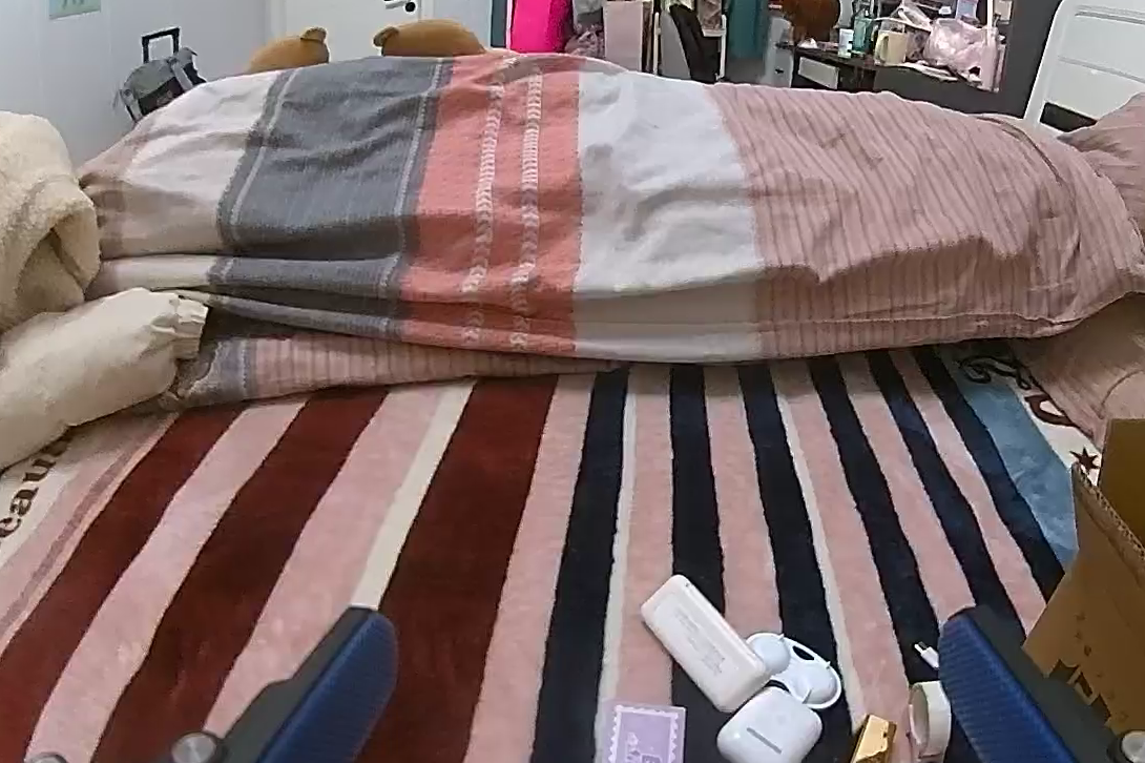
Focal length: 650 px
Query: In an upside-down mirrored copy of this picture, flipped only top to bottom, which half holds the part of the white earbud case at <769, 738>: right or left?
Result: Right
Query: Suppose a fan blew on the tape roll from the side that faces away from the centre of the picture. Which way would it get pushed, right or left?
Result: Left
